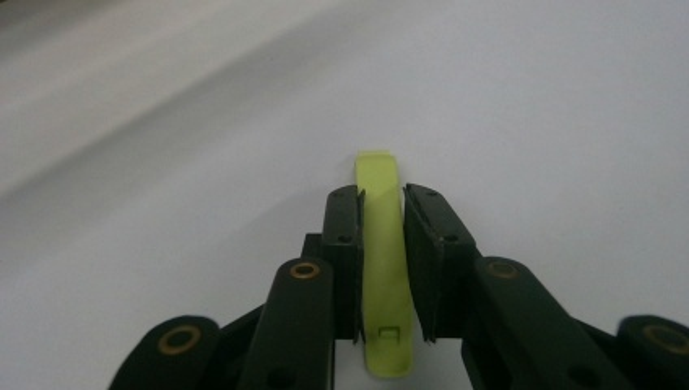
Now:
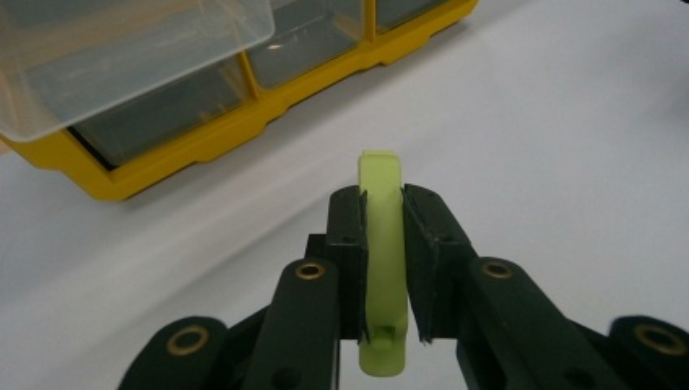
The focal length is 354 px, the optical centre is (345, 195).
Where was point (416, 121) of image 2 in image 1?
out of view
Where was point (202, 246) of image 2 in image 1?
[8, 141]
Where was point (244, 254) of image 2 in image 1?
[87, 158]
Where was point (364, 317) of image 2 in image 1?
on the gripper
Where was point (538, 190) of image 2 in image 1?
[663, 49]
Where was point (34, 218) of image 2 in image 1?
out of view
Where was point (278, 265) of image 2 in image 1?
[147, 180]
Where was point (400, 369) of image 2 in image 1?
moved
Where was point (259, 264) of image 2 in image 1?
[111, 176]
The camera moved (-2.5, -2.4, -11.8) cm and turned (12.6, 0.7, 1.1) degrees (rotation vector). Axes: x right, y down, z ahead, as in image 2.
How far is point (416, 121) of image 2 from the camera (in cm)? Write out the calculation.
Same point in image 1: out of view, so can't triangulate
Depth by eye: about 30.4 cm
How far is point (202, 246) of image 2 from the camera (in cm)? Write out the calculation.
Same point in image 1: (8, 141)
Lens distortion: small
Without the rotation = (8, 141) rotated by (-12.6, -0.7, -1.1) degrees = (2, 226)
Parallax in x = 2 - 202 = -200 px
Pixels from centre = 2 - 345 = -343 px
Depth = (focal length * move right - pixels from centre * move ahead) / parallax = (354 * (-2.5) - (-343) * (-11.8)) / (-200) = (-885 - 4047.4) / (-200) = -4932.4 / (-200) = 24.7 cm
